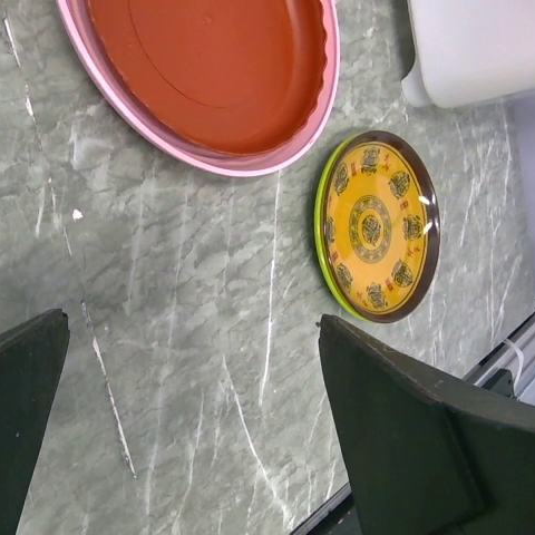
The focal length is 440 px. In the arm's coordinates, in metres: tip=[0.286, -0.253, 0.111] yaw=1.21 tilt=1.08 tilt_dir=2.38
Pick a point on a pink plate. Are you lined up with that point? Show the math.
Pink plate: at (247, 169)
Where the gripper would land, going straight down: (88, 313)
Gap right in the image ≈ 0.079 m
Gap up in the image ≈ 0.083 m
Image right, in the arm's axes = (cos(yaw), sin(yaw)) = (cos(1.21), sin(1.21)) = (0.353, 0.936)
Image up, in the arm's axes = (-sin(yaw), cos(yaw)) = (-0.936, 0.353)
Move = gap right × image right + gap up × image up = 0.079 × (0.353, 0.936) + 0.083 × (-0.936, 0.353) = (-0.050, 0.103) m
Target = tip + move = (0.286, -0.253) + (-0.050, 0.103) = (0.236, -0.150) m
Distance to move = √((-0.050)² + 0.103²) = 0.114 m
Lined up (within 0.02 m)? 0.114 ≥ 0.02, so no
